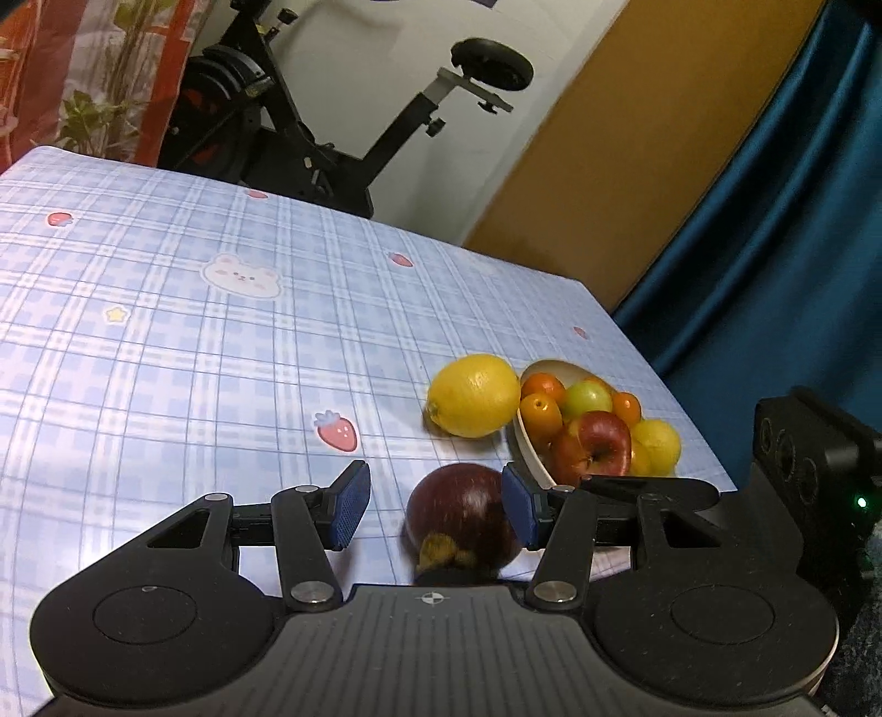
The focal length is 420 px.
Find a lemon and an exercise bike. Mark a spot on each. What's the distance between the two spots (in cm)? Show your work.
Lemon: pixel (473, 396), depth ≈ 25.6 cm
Exercise bike: pixel (215, 138), depth ≈ 91.3 cm
Gap in the image plane ≈ 93.8 cm
Depth gap = 91.3 - 25.6 = 65.7 cm
Distance = √(gap in the image plane² + depth gap²) = √(93.8² + 65.7²) = 114.5 cm
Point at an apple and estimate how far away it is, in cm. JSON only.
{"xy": [589, 394], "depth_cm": 33.1}
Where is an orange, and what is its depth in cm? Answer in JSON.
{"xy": [540, 414], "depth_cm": 28.9}
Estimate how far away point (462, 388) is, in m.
0.258
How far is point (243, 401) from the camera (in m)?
0.220
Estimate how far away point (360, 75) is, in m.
1.046
